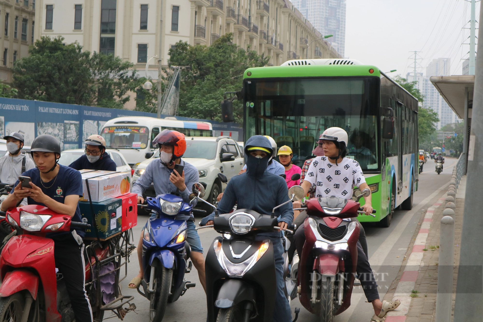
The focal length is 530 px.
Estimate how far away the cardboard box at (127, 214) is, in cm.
506.6
